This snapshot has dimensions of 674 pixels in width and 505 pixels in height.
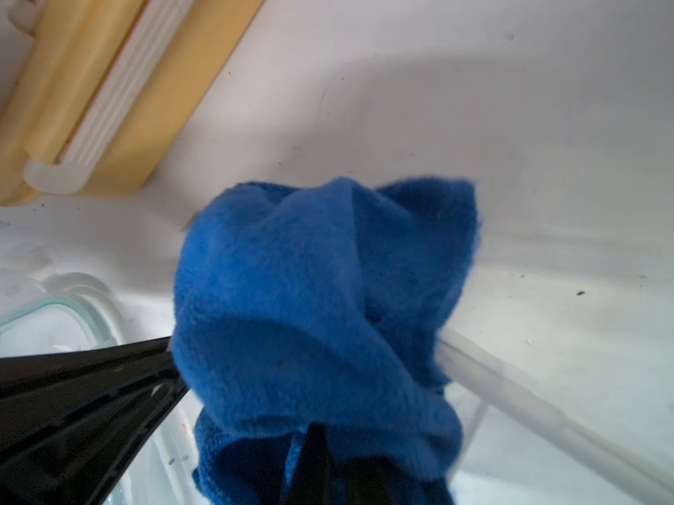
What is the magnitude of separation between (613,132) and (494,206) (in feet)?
0.19

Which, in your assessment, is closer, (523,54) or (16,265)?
(523,54)

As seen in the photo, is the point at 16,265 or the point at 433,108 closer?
the point at 433,108

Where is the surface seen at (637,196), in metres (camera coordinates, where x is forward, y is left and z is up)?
(0.134, -0.142, 0.025)

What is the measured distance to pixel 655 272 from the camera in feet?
0.45

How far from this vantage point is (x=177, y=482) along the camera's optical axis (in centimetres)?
20.9

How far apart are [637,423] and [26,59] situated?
29.7 centimetres

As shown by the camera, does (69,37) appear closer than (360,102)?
Yes

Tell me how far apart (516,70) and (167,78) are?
16.6 cm

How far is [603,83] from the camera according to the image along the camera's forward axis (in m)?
0.13

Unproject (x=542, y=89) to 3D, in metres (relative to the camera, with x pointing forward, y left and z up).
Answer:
(0.136, -0.098, 0.073)

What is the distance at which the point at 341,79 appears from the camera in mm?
151

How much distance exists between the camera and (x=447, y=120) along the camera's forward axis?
0.14 metres

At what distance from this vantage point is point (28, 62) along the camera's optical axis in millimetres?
92

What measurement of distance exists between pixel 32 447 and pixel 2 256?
228 mm

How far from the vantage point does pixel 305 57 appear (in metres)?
0.15

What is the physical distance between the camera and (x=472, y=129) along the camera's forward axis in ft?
0.47

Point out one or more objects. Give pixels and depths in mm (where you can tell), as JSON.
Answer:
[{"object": "yellow lunch box", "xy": [104, 88], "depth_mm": 103}, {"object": "clear green-rimmed lid", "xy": [38, 314]}, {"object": "blue cloth", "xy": [313, 284]}]
